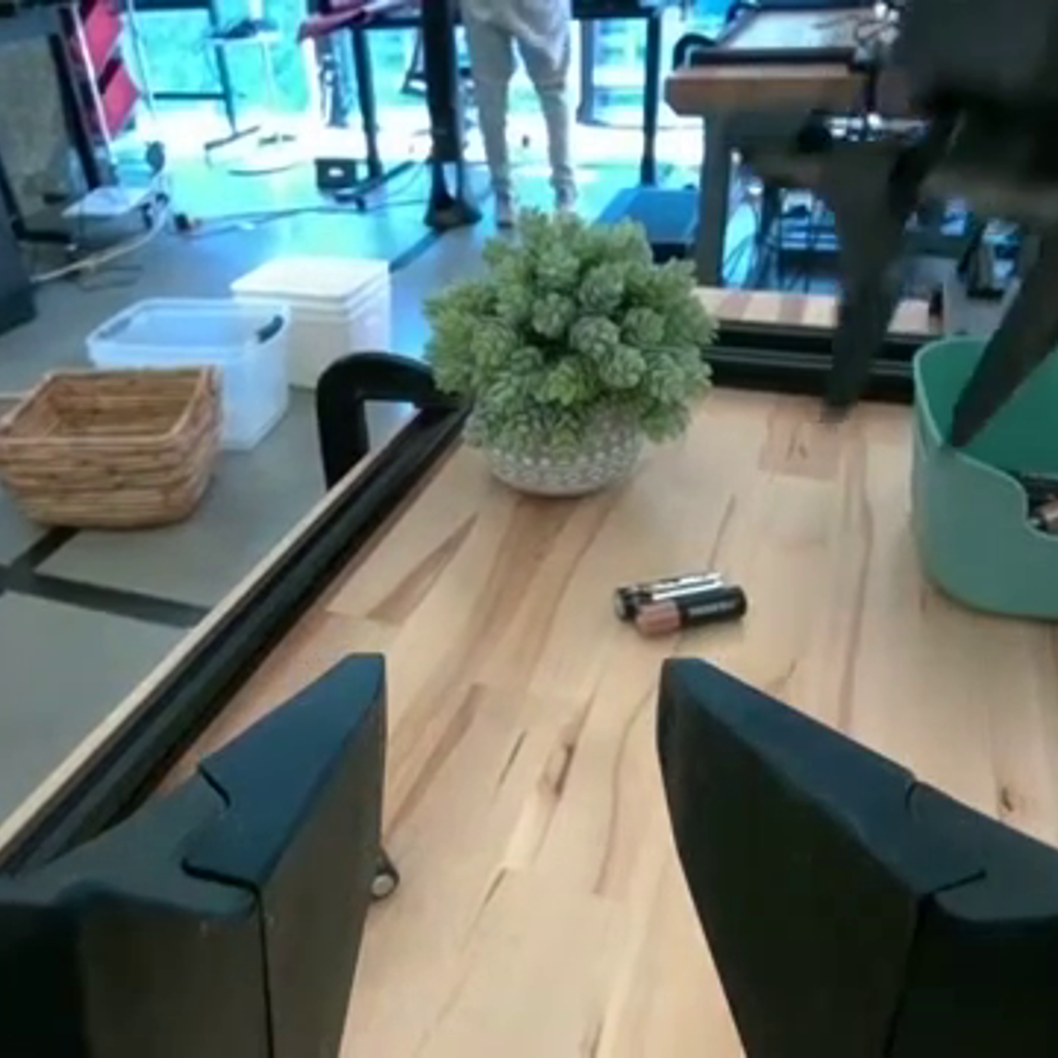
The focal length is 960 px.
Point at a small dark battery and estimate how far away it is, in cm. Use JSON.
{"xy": [633, 598], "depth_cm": 43.3}
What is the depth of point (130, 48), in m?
4.766
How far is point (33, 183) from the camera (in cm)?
400.8
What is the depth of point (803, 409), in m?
0.597
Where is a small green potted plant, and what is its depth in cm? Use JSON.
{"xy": [574, 333], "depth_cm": 45.1}
